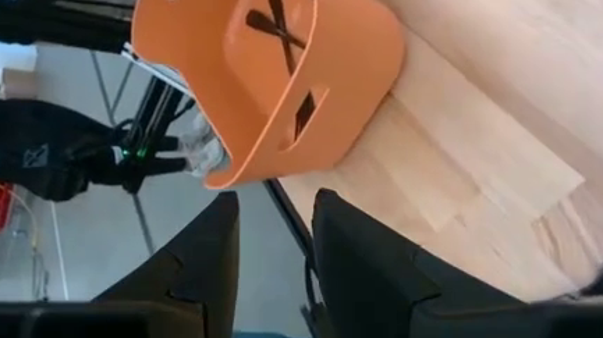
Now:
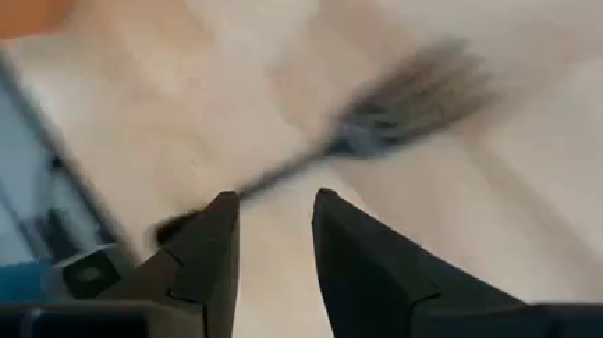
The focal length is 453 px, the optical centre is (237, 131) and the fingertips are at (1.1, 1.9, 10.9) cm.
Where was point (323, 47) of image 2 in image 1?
[589, 213]
